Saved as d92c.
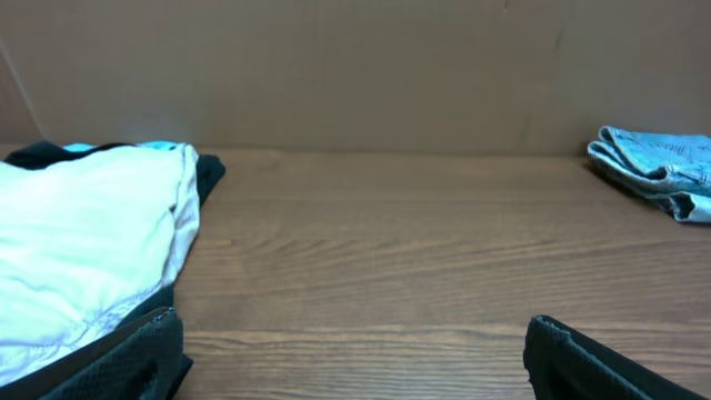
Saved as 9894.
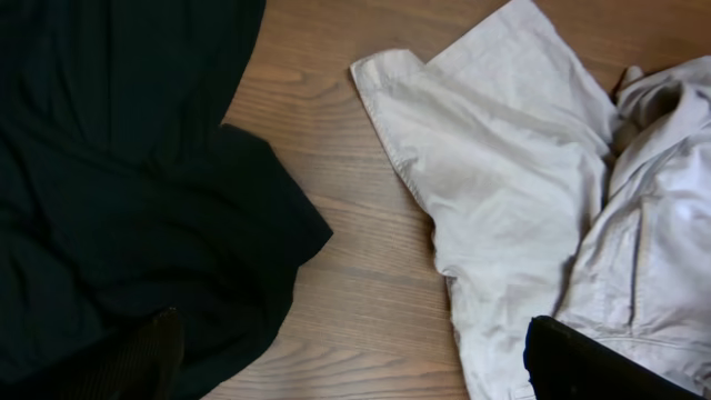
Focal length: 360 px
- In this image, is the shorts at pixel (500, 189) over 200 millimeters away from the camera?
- yes
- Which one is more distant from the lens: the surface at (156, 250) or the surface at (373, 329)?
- the surface at (373, 329)
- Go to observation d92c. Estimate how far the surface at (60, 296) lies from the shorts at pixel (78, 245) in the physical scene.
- roughly 51 millimeters
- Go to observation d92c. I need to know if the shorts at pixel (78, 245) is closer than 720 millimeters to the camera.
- yes
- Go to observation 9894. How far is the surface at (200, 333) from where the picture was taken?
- roughly 361 millimeters
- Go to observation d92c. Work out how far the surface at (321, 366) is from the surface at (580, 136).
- roughly 613 millimeters
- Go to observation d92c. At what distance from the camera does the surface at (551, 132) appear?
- roughly 631 millimeters
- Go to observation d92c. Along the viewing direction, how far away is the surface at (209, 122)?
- roughly 581 millimeters
